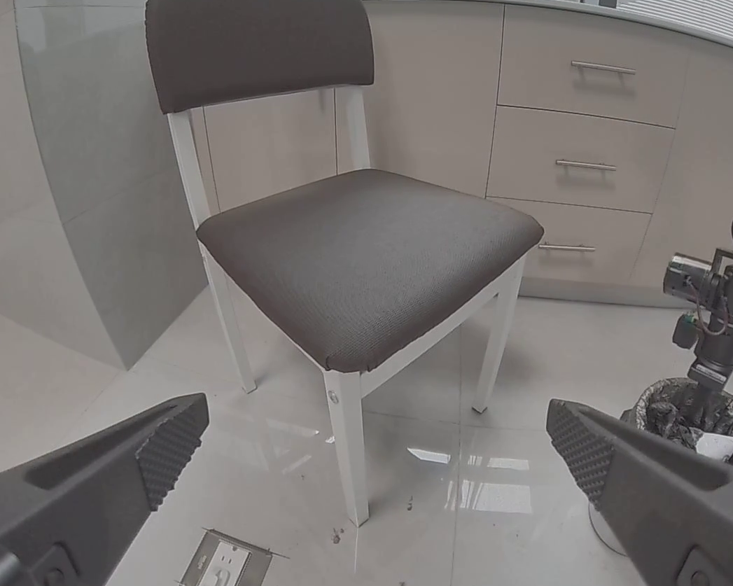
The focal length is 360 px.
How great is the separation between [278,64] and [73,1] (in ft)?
1.48

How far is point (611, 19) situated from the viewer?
1.708 feet

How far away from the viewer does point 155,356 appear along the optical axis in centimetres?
85.2

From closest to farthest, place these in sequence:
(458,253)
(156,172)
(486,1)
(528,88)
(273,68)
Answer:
(458,253) → (273,68) → (486,1) → (528,88) → (156,172)

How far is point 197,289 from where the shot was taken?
3.448 feet

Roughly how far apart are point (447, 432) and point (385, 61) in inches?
31.48

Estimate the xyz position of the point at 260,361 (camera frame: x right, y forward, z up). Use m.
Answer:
(-0.253, 0.862, -0.170)

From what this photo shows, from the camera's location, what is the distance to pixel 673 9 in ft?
2.40

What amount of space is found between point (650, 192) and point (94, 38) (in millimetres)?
1301

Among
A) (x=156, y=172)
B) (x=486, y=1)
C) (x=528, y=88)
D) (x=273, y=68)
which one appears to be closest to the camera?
(x=273, y=68)

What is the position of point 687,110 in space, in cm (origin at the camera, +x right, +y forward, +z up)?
(75.2, 58.7, 38.3)

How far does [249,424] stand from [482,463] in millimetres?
462

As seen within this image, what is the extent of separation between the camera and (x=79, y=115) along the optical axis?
524 millimetres

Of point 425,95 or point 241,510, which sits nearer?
point 241,510

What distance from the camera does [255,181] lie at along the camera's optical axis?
3.082 ft

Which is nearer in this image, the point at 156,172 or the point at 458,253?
the point at 458,253

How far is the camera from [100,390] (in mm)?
749

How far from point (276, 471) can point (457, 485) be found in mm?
326

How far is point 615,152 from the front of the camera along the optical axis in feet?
2.27

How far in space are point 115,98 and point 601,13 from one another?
1049mm

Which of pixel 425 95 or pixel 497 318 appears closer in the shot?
pixel 497 318

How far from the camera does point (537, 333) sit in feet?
3.05

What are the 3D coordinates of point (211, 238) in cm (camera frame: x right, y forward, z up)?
(-21.0, 46.4, 6.9)
